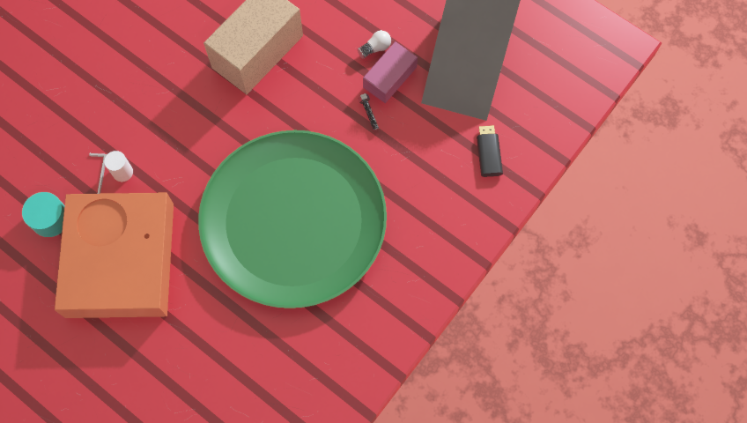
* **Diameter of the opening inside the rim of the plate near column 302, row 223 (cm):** 16.4 cm
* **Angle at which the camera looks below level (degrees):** 71°
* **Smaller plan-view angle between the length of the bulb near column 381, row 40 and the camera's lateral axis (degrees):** 35°
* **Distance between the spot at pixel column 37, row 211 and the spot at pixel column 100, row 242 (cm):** 6.7 cm
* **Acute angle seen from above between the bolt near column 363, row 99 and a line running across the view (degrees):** 70°
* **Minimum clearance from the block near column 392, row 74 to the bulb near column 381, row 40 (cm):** 0.5 cm
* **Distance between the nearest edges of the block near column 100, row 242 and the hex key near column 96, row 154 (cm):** 0.7 cm
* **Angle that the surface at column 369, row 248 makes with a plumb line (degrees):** 61°
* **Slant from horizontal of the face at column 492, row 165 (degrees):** 0°
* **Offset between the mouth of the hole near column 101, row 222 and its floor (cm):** 0.3 cm
